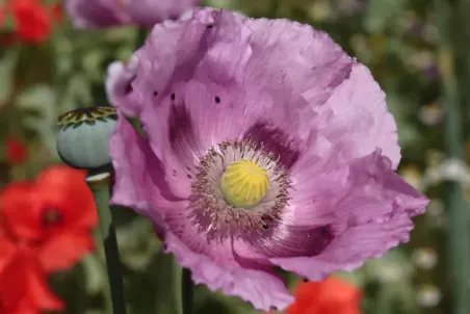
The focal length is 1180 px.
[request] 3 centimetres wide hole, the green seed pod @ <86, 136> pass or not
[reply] Yes
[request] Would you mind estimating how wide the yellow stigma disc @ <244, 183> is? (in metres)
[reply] Around 0.016 metres across.
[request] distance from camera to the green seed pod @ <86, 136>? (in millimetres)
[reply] Its depth is about 350 millimetres.
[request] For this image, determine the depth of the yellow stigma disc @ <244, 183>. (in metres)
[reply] About 0.395 metres.
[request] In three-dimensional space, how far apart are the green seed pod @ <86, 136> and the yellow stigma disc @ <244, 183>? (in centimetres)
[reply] approx 6.7 centimetres
